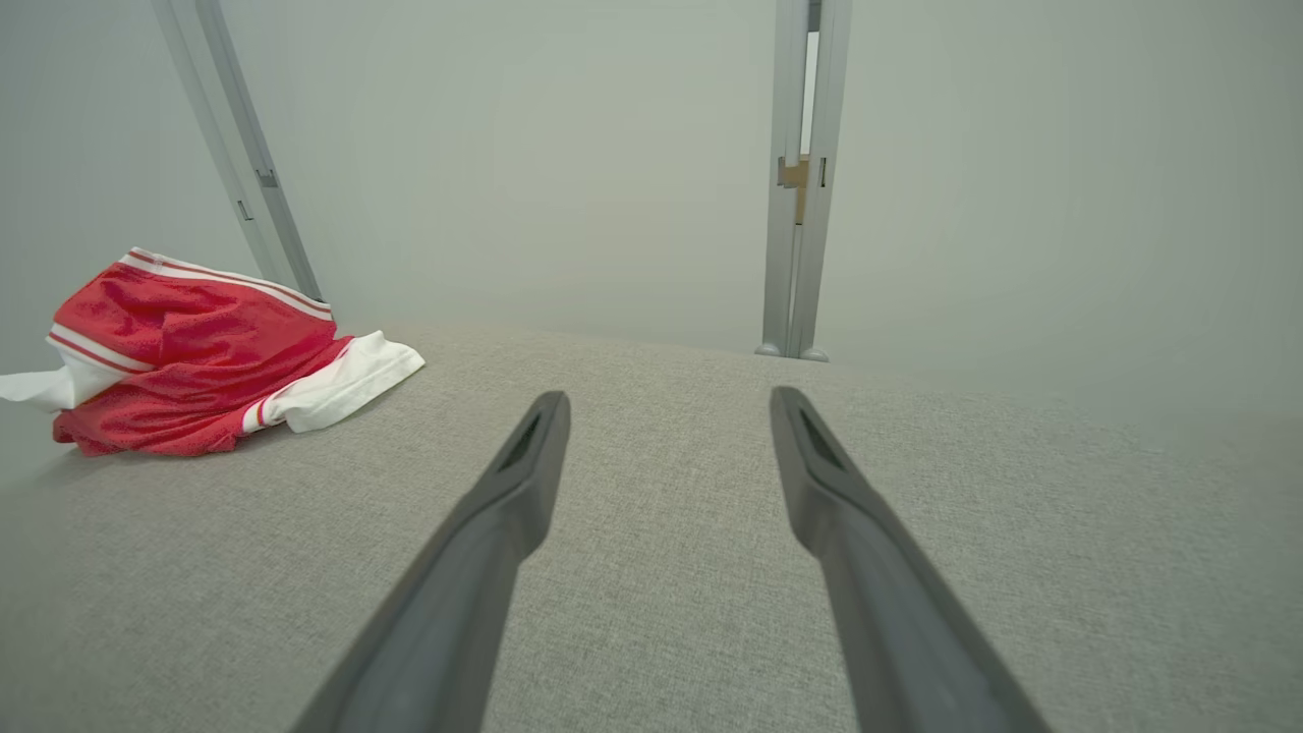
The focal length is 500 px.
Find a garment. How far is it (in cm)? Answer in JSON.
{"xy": [193, 357], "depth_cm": 36.8}
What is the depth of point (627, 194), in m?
0.730
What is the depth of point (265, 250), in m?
0.951
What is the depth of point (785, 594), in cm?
22.9
